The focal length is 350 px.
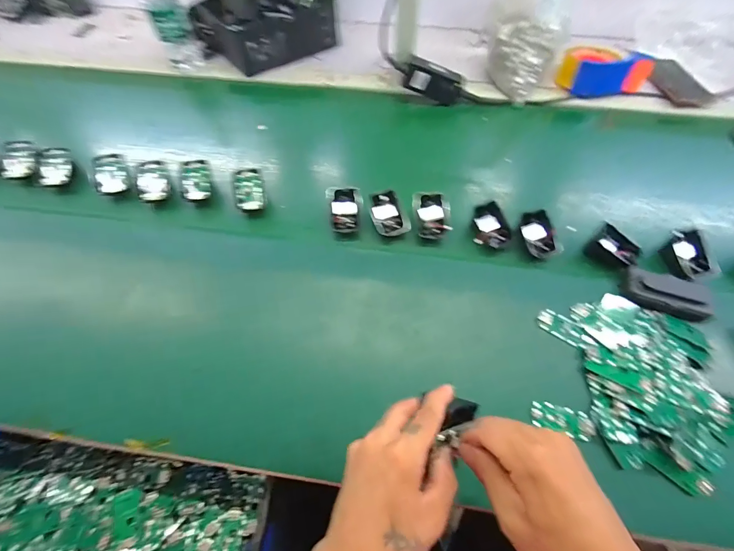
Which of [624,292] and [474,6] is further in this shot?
[474,6]

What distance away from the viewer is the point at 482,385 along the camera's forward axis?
47.7 centimetres

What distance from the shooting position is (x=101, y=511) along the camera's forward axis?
44.2 cm

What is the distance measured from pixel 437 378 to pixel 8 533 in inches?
22.07

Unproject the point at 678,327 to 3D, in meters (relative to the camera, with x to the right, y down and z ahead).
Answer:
(0.397, 0.067, 0.446)

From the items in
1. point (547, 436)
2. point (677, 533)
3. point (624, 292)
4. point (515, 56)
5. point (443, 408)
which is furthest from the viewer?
point (515, 56)

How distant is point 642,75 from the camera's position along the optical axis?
674 mm

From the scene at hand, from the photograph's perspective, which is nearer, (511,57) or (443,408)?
(443,408)

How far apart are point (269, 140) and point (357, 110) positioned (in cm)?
25.2

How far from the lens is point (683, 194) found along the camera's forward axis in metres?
0.792

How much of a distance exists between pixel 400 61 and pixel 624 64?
42.5 cm

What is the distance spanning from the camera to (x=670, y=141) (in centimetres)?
74.0

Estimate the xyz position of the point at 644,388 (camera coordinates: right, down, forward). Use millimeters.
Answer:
(318, 129, 403)

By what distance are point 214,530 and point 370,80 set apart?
81.8 cm

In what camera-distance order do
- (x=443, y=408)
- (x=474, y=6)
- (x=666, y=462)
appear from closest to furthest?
1. (x=443, y=408)
2. (x=666, y=462)
3. (x=474, y=6)

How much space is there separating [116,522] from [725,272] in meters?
0.903

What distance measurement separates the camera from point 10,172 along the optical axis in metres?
0.584

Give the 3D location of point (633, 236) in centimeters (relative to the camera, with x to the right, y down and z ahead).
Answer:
(40.4, -5.9, 53.3)

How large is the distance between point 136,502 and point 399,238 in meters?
0.501

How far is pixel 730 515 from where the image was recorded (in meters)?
0.487

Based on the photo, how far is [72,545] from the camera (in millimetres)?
422

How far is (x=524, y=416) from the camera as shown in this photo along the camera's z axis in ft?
1.454

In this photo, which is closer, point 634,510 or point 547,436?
point 547,436
